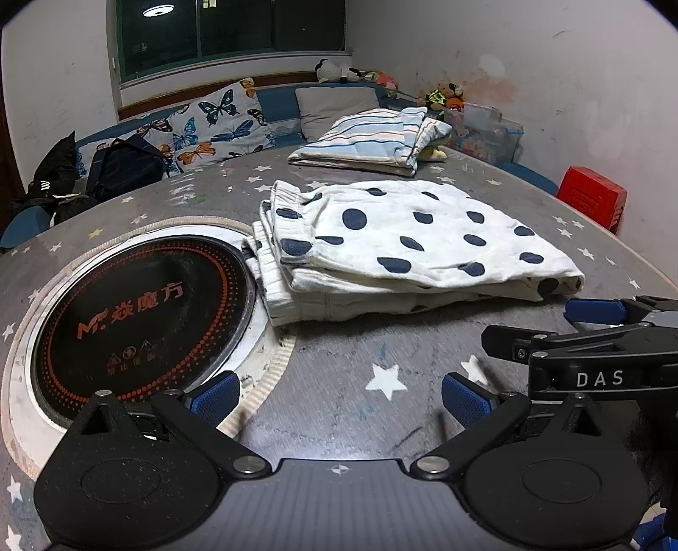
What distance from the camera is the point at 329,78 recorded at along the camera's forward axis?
1837mm

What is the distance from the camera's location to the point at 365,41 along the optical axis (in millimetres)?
2098

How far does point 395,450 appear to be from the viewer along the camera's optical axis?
0.482 feet

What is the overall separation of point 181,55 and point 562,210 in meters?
2.750

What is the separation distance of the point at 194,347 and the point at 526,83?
196.4 cm

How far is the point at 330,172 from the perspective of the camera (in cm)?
43.5

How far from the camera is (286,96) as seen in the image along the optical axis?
169.8 cm

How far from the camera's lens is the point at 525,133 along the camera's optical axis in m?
1.413

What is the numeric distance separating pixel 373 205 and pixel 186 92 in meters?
2.322

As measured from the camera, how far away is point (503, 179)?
0.454 m

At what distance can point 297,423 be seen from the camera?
159 millimetres

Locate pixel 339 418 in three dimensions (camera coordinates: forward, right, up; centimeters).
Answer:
(16.1, -0.2, -6.6)

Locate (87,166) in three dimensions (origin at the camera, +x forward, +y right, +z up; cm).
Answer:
(119.9, -140.3, 71.5)

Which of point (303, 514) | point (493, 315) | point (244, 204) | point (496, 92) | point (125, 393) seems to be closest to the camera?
point (303, 514)

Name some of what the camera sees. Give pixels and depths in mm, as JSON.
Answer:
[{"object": "dark bag", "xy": [123, 165], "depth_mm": 1157}, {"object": "grey star-print table", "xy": [382, 348], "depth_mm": 198}, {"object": "red stool", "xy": [593, 199], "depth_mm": 970}, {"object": "round black cooktop", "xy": [140, 314], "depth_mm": 224}]

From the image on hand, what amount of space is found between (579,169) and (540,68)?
676 mm

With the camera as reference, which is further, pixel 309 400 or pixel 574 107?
pixel 574 107
